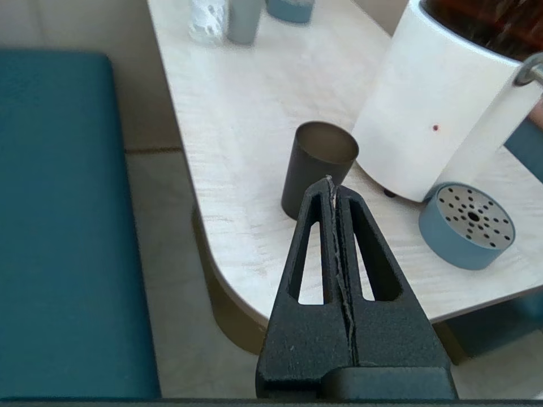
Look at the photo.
[request] the depth at the spot at pixel column 203, row 56?
[reply] About 0.763m from the camera.
[request] the depth at the spot at pixel column 356, row 116?
[reply] About 0.715m from the camera.
[request] the depth at the spot at pixel column 75, row 138?
[reply] About 0.970m from the camera.
[request] the depth at the spot at pixel column 41, row 22?
[reply] About 1.198m from the camera.
[request] the depth at the spot at pixel column 194, row 346?
[reply] About 1.150m from the camera.
[request] the depth at the spot at pixel column 373, row 178?
[reply] About 0.563m from the camera.
